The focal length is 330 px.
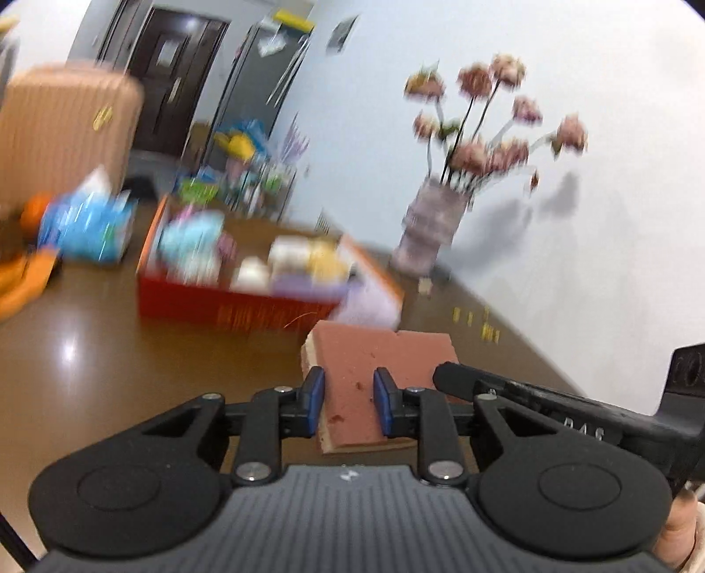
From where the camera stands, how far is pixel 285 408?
0.098m

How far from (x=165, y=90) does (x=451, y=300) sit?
4642 mm

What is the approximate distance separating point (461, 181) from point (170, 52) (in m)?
4.598

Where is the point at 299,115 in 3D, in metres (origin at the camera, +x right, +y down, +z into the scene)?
(-0.399, -1.366, 2.235)

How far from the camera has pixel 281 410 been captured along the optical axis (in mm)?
97

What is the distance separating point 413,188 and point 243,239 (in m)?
0.822

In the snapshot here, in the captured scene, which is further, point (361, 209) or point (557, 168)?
point (361, 209)

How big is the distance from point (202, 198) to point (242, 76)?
46.10 inches

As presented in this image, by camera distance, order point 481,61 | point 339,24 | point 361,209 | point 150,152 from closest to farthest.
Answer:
point 481,61 → point 361,209 → point 339,24 → point 150,152

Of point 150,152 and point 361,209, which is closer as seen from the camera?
point 361,209

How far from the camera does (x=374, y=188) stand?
136.7cm

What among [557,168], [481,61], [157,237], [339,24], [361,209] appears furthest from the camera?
[339,24]

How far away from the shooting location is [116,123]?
354 mm

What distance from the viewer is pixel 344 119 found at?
1.660m

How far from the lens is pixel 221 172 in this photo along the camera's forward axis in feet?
9.065

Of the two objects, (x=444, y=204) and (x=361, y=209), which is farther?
(x=361, y=209)

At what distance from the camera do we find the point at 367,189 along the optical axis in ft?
4.644

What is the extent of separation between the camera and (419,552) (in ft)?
0.125

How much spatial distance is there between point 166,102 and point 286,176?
121.02 inches

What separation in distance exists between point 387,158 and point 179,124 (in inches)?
152.63

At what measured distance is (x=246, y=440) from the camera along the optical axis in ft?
0.233

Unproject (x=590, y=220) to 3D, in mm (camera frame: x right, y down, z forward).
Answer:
(565, -174, 614)

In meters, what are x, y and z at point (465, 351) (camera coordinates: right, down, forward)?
(0.203, 0.101, 0.554)
